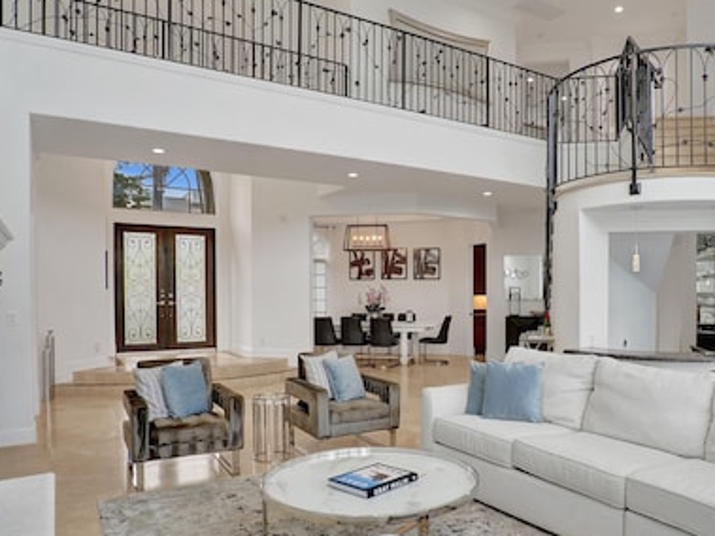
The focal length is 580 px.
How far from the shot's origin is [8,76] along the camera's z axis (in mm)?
5053

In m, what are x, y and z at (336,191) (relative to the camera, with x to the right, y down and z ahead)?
(-0.28, -1.20, 9.38)

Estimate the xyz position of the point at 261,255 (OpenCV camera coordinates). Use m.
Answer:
(-1.57, -0.19, 10.08)

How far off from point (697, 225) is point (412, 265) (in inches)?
278

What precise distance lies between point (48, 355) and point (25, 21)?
3885 mm

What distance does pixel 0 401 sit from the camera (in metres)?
5.13

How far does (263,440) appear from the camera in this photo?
205 inches

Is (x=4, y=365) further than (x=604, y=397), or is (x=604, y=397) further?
(x=4, y=365)

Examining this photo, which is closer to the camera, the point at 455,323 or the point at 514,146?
the point at 514,146

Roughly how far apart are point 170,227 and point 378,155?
543cm

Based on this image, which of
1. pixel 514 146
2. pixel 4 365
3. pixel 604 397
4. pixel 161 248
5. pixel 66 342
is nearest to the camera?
pixel 604 397

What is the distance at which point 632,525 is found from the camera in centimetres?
255

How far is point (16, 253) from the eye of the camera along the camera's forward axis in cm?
519

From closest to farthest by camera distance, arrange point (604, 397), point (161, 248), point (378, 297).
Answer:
point (604, 397), point (161, 248), point (378, 297)

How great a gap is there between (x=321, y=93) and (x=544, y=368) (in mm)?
3716

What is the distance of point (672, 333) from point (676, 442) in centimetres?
546

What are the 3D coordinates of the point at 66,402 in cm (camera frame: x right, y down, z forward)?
(-336, 160, 726)

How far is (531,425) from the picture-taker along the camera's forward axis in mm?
3603

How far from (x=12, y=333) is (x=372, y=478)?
3.74 metres

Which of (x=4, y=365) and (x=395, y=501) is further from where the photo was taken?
(x=4, y=365)

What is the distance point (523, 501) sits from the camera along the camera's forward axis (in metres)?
3.16

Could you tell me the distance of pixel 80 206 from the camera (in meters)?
9.05

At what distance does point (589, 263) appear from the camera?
5.92 meters
